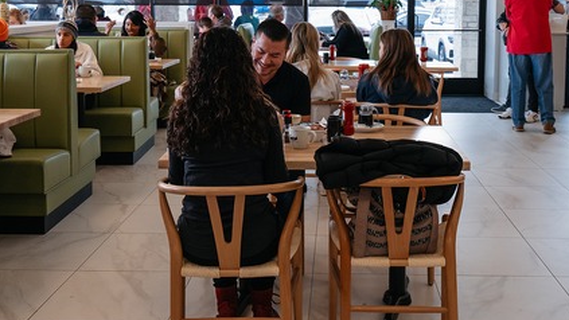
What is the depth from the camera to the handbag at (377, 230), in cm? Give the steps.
Edge pixels: (348, 222), (438, 222)
Physical size across the line of sight ≈ 34.0 cm
Apparent size = 438 - 348 = 90 px
Focal length ≈ 710 px
Depth = focal length * physical size / apparent size = 710 * 34.0 / 90 = 268.2 cm
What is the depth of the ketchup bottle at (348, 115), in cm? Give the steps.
Edge pixels: (349, 99), (348, 136)
Physical size across the line of sight ≈ 17.2 cm
Apparent size = sqrt((349 - 348)^2 + (136 - 99)^2) = 37 px
Depth = focal length * physical size / apparent size = 710 * 17.2 / 37 = 330.1 cm
